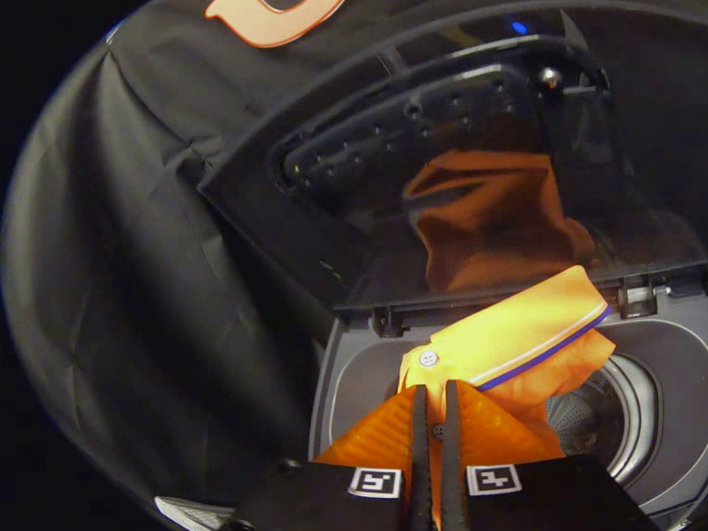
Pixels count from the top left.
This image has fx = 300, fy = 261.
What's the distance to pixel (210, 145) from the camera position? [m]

Approximately 0.572 metres

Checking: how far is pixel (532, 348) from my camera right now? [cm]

Approximately 13.1 centimetres

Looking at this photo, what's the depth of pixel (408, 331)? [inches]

Approximately 10.6 inches

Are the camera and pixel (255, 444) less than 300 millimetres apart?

Nope

